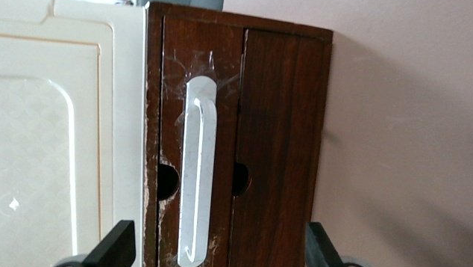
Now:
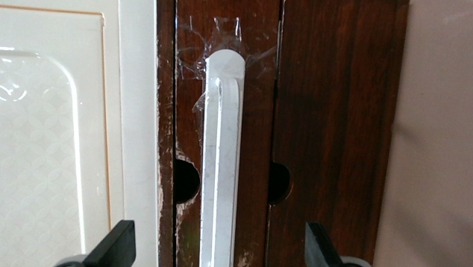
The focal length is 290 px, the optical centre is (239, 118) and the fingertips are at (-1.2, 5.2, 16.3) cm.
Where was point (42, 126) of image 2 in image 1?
[39, 140]
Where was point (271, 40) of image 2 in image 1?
[236, 69]
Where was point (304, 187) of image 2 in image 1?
[259, 181]
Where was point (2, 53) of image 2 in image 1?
[4, 77]
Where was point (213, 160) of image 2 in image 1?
[192, 163]
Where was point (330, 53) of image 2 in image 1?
[278, 79]
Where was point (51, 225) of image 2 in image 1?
[44, 228]
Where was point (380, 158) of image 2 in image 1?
[313, 156]
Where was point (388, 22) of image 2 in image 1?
[318, 56]
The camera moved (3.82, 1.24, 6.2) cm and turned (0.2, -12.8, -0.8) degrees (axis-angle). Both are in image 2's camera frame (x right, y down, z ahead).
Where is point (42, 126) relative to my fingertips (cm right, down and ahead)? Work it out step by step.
Same point in image 1: (39, 140)
Lens distortion: small
Without the rotation = (39, 140) rotated by (-0.2, 12.8, 0.8) degrees = (123, 136)
Disparity in x = 123 - 42 = 81 px
Pixels from centre = 123 - 239 = -116 px
Depth = (focal length * move right - pixels from centre * move ahead) / disparity = (290 * 3.82 - (-116) * 6.2) / 81 = (1107.8 - (-719.2)) / 81 = 1827 / 81 = 22.6 cm
Right of the camera = (x - centre x) * depth / focal length = (42 - 239) * 22.6 / 290 = -15.4 cm
Down from the camera = (y - centre y) * depth / focal length = (126 - 118) * 22.6 / 290 = 0.6 cm
Offset = (right, down, depth) - fingertips = (-15.4, 0.6, 22.6) - (-1.2, 5.2, 16.3) = (-14.2, -4.6, 6.3) cm
Would closing now pinch that exact spot? no
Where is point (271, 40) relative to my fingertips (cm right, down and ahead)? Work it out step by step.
Same point in image 1: (236, 69)
Lens distortion: small
Without the rotation = (236, 69) rotated by (-0.2, 12.8, 0.8) degrees = (302, 69)
Disparity in x = 302 - 271 = 31 px
Pixels from centre = 302 - 239 = 63 px
Depth = (focal length * move right - pixels from centre * move ahead) / disparity = (290 * 3.82 - 63 * 6.2) / 31 = (1107.8 - 390.6) / 31 = 717.2 / 31 = 23.1 cm
Right of the camera = (x - centre x) * depth / focal length = (271 - 239) * 23.1 / 290 = 2.5 cm
Down from the camera = (y - centre y) * depth / focal length = (40 - 118) * 23.1 / 290 = -6.2 cm
Offset = (right, down, depth) - fingertips = (2.5, -6.2, 23.1) - (-1.2, 5.2, 16.3) = (3.7, -11.4, 6.8) cm
Would closing now pinch that exact spot? no
